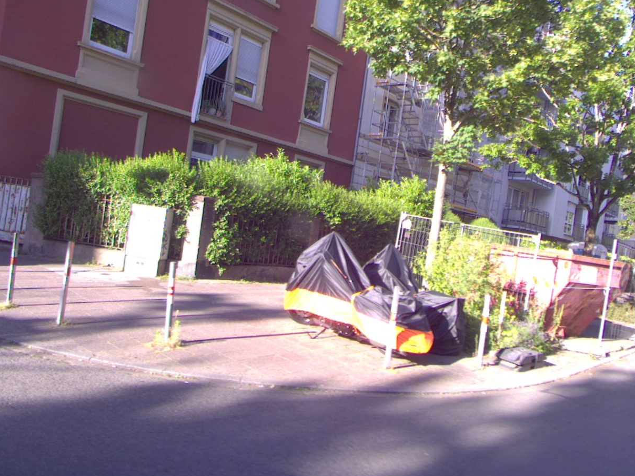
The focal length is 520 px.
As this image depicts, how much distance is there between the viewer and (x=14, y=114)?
12195 mm

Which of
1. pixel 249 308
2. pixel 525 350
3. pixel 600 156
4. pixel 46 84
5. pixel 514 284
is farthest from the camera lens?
pixel 600 156

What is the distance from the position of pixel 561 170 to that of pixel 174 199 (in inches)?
542

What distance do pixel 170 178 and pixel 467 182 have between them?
758 inches

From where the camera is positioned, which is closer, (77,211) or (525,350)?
(525,350)

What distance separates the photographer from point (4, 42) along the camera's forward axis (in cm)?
1193

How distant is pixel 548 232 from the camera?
3170 centimetres

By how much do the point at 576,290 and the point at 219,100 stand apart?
11.6 m

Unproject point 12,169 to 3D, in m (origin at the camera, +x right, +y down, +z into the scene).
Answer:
(-6.79, -1.49, 12.30)

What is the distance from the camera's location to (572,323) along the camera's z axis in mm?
10319

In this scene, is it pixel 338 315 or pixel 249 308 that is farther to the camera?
pixel 249 308

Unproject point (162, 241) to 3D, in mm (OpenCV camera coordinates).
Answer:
(-3000, 66, 10455)

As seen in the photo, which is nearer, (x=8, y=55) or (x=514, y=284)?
(x=514, y=284)

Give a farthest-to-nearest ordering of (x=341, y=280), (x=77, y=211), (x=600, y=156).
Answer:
(x=600, y=156), (x=77, y=211), (x=341, y=280)

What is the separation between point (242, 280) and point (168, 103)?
5993 millimetres

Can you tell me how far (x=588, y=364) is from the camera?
8.44m

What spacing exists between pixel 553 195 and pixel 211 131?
24.1 meters

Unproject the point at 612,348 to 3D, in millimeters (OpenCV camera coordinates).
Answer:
(6183, 2230, 10394)

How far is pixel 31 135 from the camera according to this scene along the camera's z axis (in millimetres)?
12466

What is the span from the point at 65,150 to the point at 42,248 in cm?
275

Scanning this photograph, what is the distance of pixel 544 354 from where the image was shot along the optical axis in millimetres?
8453

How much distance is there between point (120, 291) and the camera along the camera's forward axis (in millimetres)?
8966

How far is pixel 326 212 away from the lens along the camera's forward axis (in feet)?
42.4
